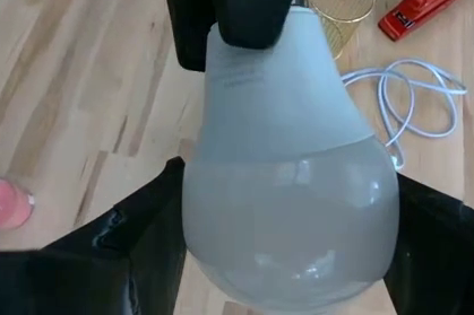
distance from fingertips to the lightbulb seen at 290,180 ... 1.3 in.
